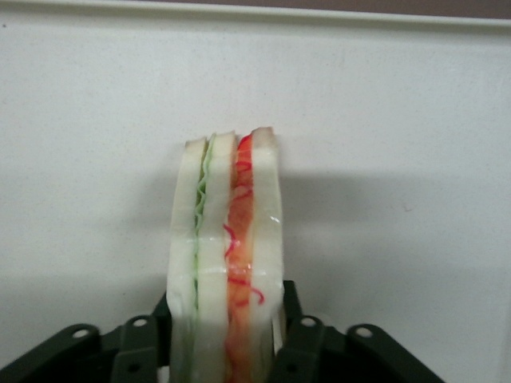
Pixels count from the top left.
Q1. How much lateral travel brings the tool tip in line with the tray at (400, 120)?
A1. right: 9.6cm

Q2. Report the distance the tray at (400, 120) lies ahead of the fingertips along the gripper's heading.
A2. 3.3cm

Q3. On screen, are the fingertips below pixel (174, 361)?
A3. no

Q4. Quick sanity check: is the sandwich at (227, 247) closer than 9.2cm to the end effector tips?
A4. yes

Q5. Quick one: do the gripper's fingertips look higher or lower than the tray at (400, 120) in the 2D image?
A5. lower

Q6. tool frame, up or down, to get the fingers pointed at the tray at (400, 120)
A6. up

